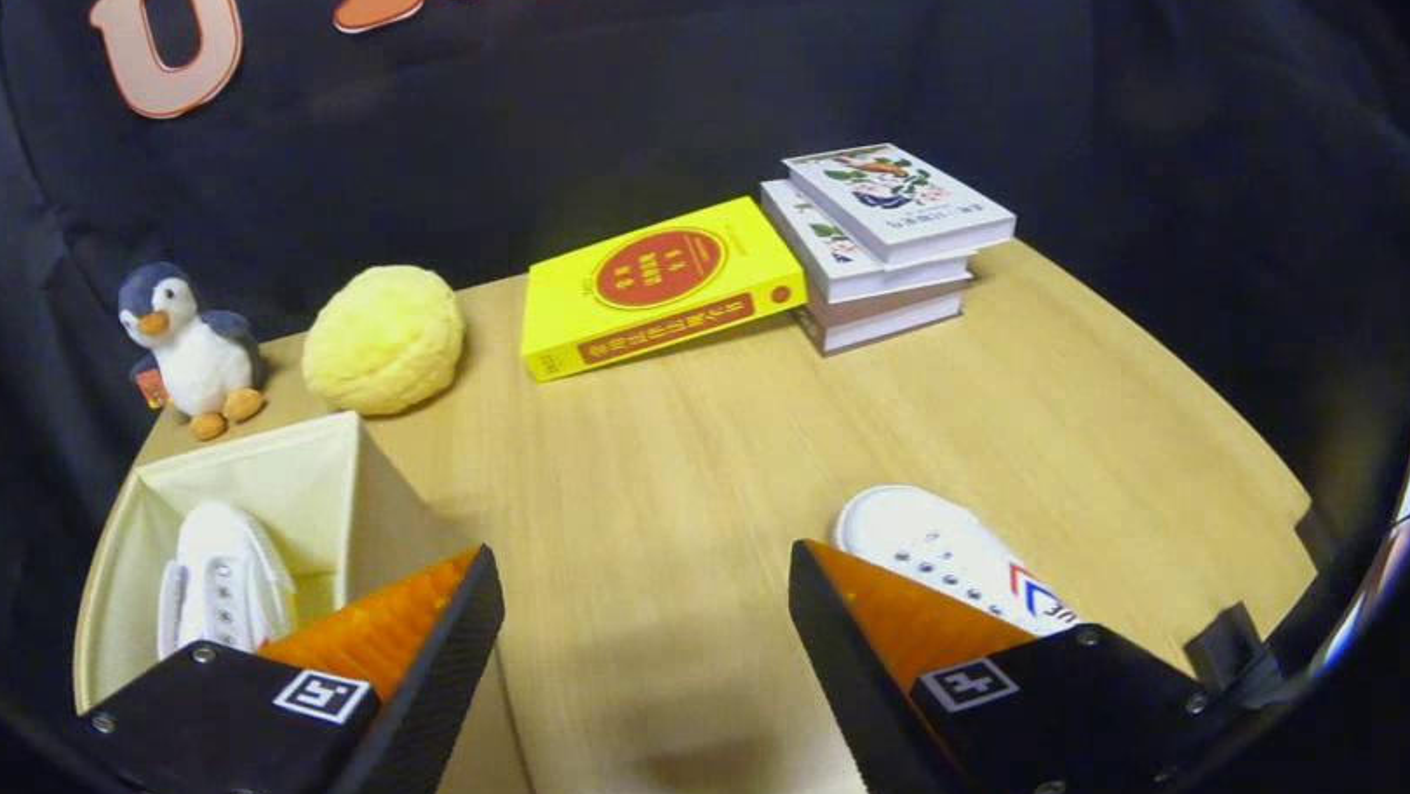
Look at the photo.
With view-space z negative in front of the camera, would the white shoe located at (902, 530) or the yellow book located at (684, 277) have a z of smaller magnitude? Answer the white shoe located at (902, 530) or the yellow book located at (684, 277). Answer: the white shoe
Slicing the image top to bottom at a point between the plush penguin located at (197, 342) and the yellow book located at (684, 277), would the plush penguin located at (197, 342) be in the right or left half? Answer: left
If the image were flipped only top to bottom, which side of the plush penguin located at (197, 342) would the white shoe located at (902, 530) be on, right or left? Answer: right
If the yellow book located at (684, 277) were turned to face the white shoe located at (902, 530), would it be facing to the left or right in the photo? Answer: right
